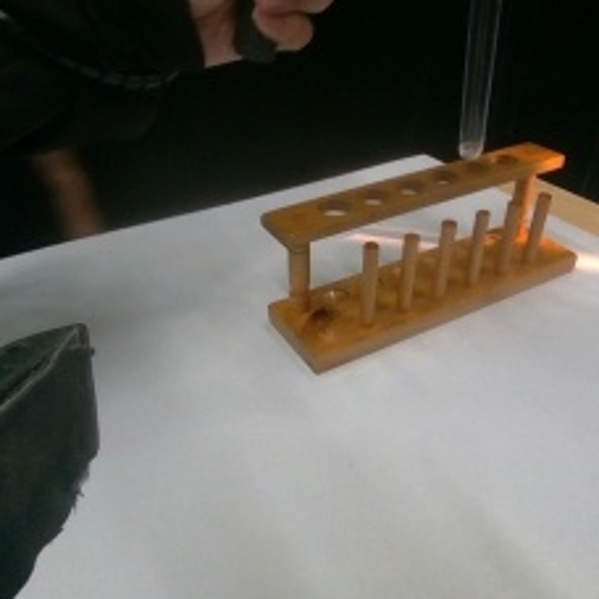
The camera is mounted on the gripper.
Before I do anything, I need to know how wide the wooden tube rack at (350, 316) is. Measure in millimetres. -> Around 104 millimetres.
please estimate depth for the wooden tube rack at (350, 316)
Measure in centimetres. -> Around 38.4 centimetres.
